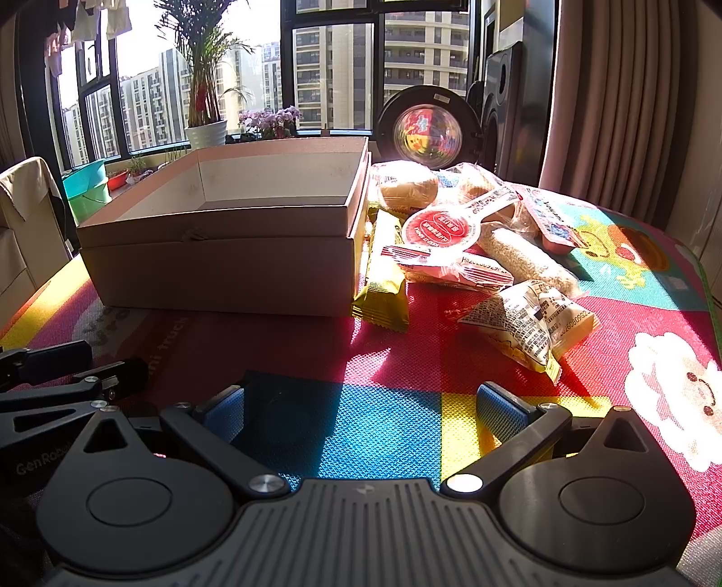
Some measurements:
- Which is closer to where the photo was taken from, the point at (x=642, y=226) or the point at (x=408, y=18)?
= point at (x=642, y=226)
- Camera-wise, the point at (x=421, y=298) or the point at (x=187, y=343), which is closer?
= point at (x=187, y=343)
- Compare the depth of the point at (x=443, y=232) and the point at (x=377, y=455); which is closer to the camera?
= point at (x=377, y=455)
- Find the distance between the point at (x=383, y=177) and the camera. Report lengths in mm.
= 303
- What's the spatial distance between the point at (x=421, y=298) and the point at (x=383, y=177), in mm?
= 148
